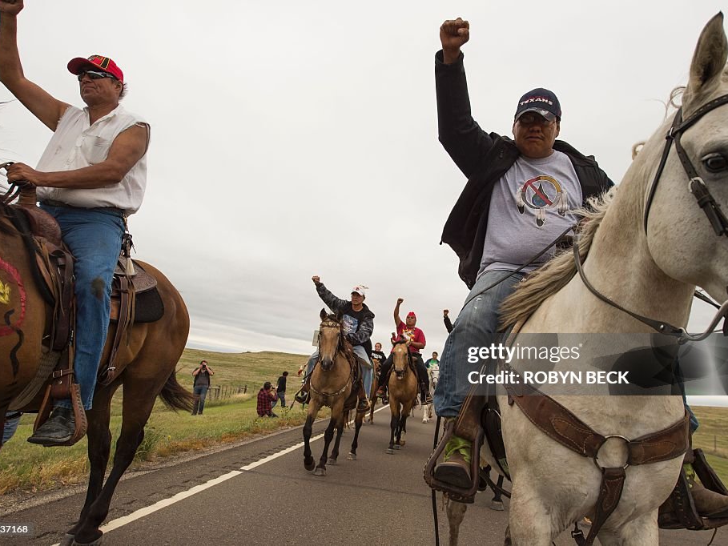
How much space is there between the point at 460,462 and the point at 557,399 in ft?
2.30

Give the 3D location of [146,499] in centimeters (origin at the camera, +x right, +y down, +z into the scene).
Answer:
(-238, 250, 493)

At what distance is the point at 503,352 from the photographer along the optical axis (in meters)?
2.43

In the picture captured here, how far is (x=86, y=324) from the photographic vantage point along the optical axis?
2771 millimetres

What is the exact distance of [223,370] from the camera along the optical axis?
65.0 m

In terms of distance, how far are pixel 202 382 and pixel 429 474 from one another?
18.9 m

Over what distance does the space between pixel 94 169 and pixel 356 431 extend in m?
8.35

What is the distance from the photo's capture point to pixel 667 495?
198cm

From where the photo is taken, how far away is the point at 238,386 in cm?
4354

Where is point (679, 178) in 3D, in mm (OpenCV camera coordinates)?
(1092, -325, 1498)

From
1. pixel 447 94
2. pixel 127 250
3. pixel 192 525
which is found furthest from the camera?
pixel 192 525

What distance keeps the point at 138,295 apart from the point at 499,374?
9.17ft

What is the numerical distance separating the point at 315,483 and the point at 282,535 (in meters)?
2.51

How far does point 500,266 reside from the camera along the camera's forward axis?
2.89 metres

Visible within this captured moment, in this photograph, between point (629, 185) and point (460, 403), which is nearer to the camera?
point (629, 185)

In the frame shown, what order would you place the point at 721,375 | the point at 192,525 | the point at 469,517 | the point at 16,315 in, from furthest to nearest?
the point at 469,517
the point at 192,525
the point at 16,315
the point at 721,375

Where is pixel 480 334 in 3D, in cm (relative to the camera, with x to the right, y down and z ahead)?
(70, 37, 263)

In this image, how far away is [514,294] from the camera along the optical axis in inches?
102

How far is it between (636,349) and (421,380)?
11692 mm

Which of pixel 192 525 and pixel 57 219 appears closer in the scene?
pixel 57 219

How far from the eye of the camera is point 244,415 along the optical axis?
680 inches

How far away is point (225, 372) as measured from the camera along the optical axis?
2430 inches

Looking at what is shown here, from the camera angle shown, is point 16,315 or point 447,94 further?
point 447,94
